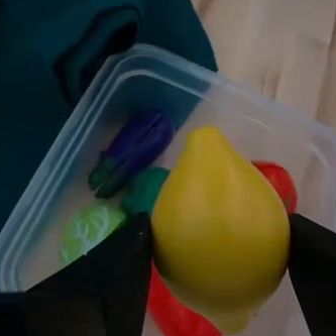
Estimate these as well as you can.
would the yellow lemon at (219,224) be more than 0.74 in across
yes
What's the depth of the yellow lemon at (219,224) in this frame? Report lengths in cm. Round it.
approx. 9 cm
